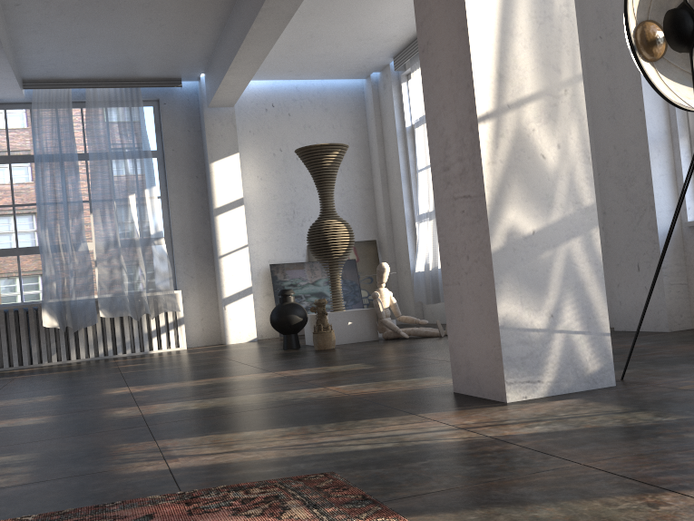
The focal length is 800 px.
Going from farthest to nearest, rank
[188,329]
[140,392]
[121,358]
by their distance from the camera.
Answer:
[188,329] > [121,358] > [140,392]

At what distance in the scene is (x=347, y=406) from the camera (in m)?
4.05

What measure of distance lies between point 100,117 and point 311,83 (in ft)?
10.9

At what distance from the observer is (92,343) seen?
11.2 meters

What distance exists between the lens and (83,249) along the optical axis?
1129 cm

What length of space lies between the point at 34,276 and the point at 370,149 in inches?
214

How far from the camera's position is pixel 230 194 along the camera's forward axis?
11.9m

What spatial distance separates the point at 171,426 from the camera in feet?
13.1

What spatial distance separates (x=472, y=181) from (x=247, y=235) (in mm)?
8837

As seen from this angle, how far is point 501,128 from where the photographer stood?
372 centimetres

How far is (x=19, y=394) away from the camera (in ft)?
22.3

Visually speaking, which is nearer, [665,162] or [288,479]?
[288,479]

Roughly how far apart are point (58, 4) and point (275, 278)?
509 cm

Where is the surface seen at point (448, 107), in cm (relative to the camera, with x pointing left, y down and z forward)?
(-50, -75, 396)

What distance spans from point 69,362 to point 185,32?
475 centimetres

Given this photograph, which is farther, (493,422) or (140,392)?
(140,392)

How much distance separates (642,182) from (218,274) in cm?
693

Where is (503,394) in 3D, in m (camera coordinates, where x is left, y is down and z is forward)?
(-0.72, 0.61, 3.66)

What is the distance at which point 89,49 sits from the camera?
10254mm

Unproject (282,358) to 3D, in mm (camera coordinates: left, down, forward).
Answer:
(632, 960, 7897)

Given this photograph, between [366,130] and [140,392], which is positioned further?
[366,130]

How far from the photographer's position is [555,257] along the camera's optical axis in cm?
376

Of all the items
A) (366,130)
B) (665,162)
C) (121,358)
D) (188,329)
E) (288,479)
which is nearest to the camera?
(288,479)
